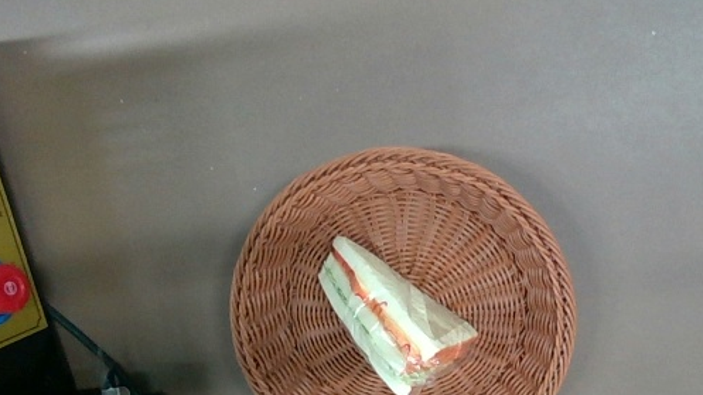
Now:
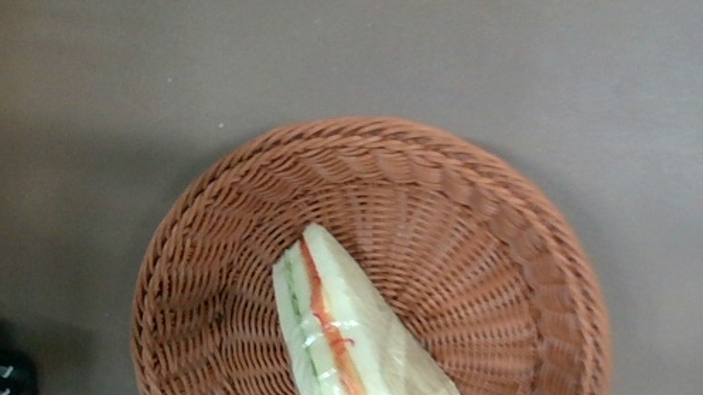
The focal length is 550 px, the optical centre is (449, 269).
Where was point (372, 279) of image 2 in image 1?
[389, 264]
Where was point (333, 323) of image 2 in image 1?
[369, 295]
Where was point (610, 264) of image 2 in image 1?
[555, 205]
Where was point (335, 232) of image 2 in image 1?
[355, 239]
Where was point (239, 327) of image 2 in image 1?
[306, 328]
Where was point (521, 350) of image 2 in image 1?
[509, 286]
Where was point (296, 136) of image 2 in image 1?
[310, 179]
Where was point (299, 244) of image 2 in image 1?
[331, 253]
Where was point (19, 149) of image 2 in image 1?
[122, 246]
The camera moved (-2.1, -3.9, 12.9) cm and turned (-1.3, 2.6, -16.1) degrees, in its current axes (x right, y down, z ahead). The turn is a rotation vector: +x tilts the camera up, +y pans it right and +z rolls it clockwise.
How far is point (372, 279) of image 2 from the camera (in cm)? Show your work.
Same point in image 1: (389, 264)
Lens distortion: small
Without the rotation = (389, 264) rotated by (1.3, -2.6, 16.1) degrees = (369, 232)
Disparity in y = 232 − 279 = -47 px
Pixels from centre = 232 − 269 = -37 px
Depth = (focal length × move down − pixels from centre × move ahead) ÷ disparity = (550 × (-3.9) − (-37) × 12.9) ÷ (-47) = (-2145 − (-477.3)) ÷ (-47) = -1667.7 ÷ (-47) = 35.5 cm
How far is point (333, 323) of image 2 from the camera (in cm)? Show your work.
Same point in image 1: (369, 295)
Lens distortion: small
Without the rotation = (369, 295) rotated by (1.3, -2.6, 16.1) degrees = (341, 256)
Disparity in y = 256 − 323 = -67 px
Pixels from centre = 256 − 269 = -13 px
Depth = (focal length × move down − pixels from centre × move ahead) ÷ disparity = (550 × (-3.9) − (-13) × 12.9) ÷ (-67) = (-2145 − (-167.7)) ÷ (-67) = -1977.3 ÷ (-67) = 29.5 cm
